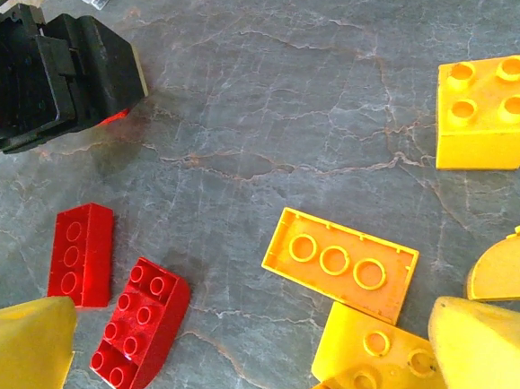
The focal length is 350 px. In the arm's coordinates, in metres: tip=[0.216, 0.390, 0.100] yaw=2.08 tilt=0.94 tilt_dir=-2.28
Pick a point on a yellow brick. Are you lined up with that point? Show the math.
Yellow brick: pixel (487, 96)
Spot straight below the gripper: (324, 321)
Offset right in the picture ≈ 0.075 m
Offset up in the picture ≈ 0.075 m
Picture right, in the arm's axes = (cos(yaw), sin(yaw)) = (cos(2.08), sin(2.08)) = (-0.487, 0.873)
Picture up, in the arm's axes = (-sin(yaw), cos(yaw)) = (-0.873, -0.487)
Move = offset right * picture right + offset up * picture up = 0.075 * (-0.487, 0.873) + 0.075 * (-0.873, -0.487) = (-0.102, 0.029) m
New position = tip + move = (0.216, 0.390) + (-0.102, 0.029) = (0.114, 0.419) m
Length of the move = sqrt((-0.102)^2 + 0.029^2) = 0.106 m
Lined up (within 0.02 m)? 0.106 >= 0.02, so no
